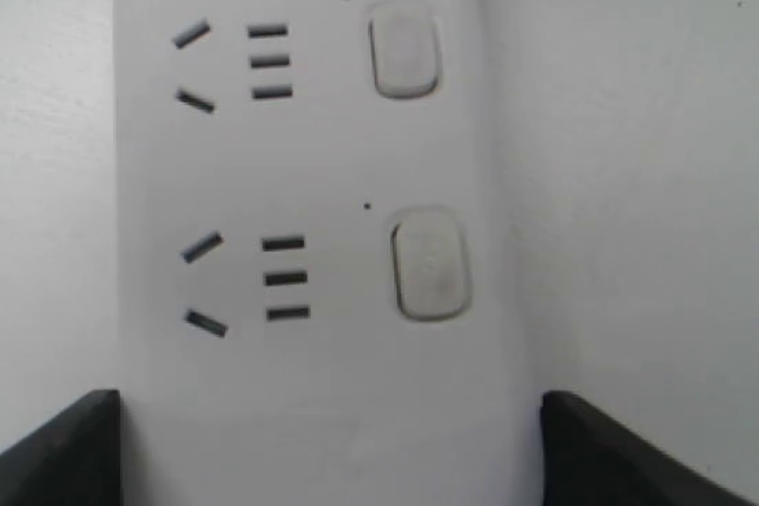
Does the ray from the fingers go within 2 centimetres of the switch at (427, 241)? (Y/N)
N.
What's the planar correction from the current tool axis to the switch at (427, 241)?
1.5 centimetres right, then 4.0 centimetres up.
